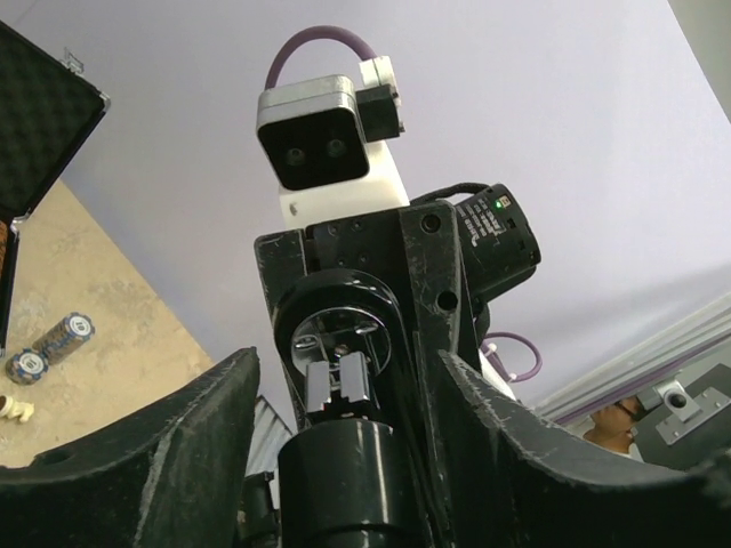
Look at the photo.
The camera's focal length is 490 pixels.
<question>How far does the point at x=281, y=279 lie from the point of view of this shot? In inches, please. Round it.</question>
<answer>Around 8 in.</answer>
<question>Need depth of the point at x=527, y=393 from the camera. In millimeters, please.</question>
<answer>Around 890 mm.</answer>
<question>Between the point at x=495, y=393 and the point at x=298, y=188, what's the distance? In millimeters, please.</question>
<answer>Around 150 mm.</answer>
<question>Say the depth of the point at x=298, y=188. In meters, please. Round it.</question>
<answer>Around 0.23 m.</answer>
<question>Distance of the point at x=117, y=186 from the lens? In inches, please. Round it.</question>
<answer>Around 33 in.</answer>
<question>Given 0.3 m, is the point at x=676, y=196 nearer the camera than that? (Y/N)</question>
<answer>N.</answer>
